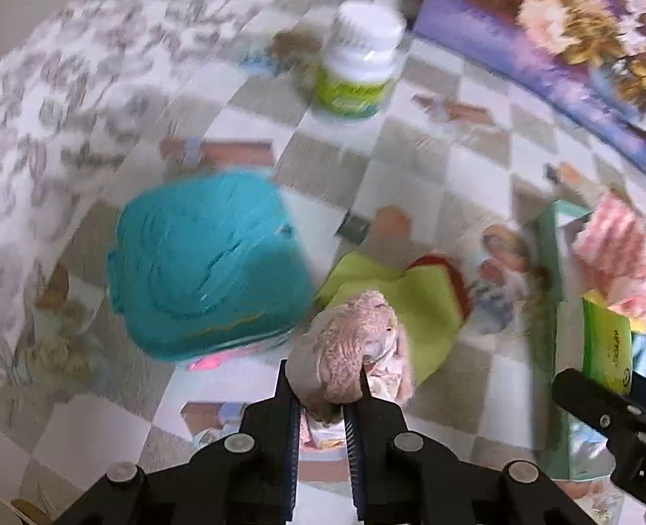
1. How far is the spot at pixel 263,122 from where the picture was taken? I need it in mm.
302 mm.
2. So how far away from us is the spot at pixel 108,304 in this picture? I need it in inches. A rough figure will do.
9 in.
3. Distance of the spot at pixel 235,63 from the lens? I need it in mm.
331 mm.
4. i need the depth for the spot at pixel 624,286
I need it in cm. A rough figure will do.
23 cm.
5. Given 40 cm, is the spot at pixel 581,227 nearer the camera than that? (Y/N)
Y.
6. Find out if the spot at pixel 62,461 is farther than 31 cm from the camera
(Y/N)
N.
